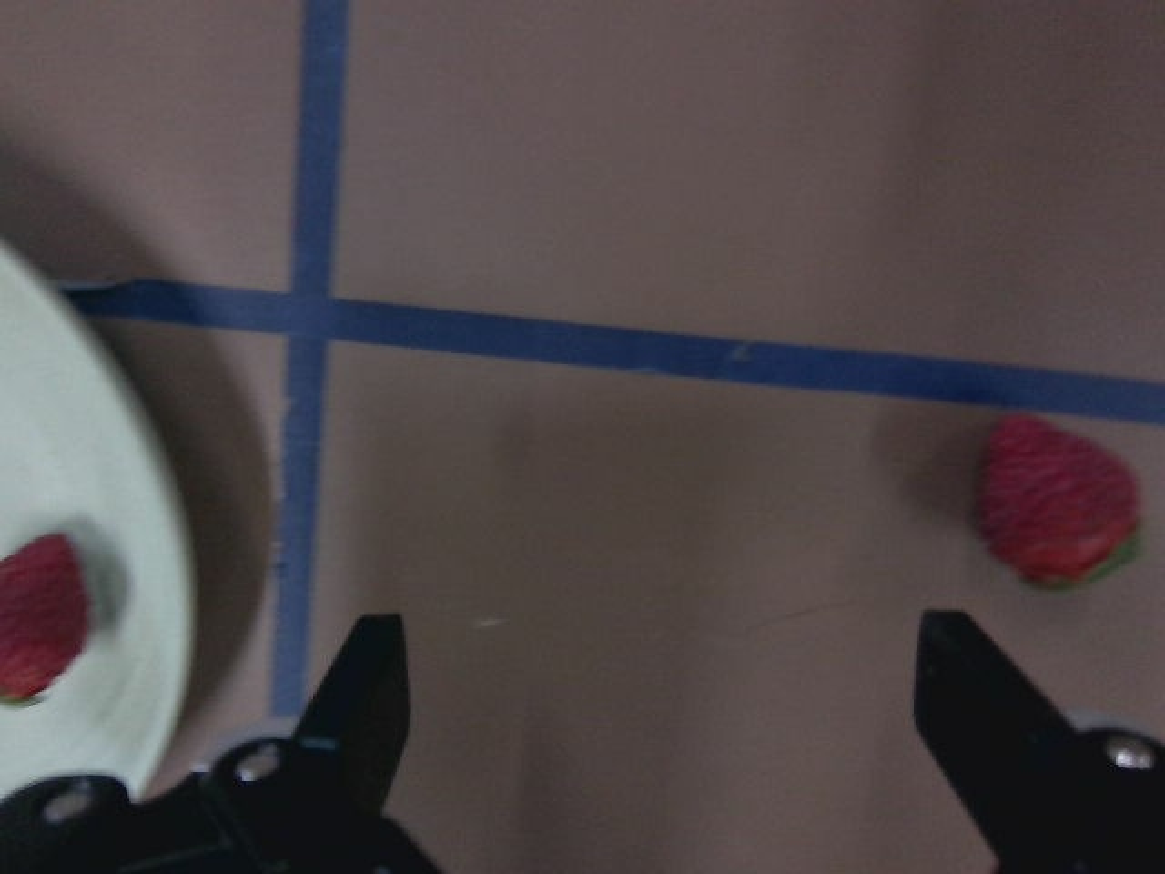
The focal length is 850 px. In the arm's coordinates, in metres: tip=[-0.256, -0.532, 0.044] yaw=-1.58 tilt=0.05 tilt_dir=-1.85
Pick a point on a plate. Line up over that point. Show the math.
Plate: at (82, 463)
Spot straight below the gripper: (639, 555)
Offset right in the image ≈ -0.126 m
Offset up in the image ≈ 0.026 m
Image right, in the arm's axes = (cos(yaw), sin(yaw)) = (cos(-1.58), sin(-1.58)) = (-0.009, -1.000)
Image up, in the arm's axes = (-sin(yaw), cos(yaw)) = (1.000, -0.009)
Move = offset right × image right + offset up × image up = -0.126 × (-0.009, -1.000) + 0.026 × (1.000, -0.009) = (0.027, 0.126) m
Goal = tip + move = (-0.256, -0.532) + (0.027, 0.126) = (-0.229, -0.406) m
Distance to move = √(0.027² + 0.126²) = 0.129 m
Lined up to begin with (within 0.02 m)? 0.129 ≥ 0.02, so no
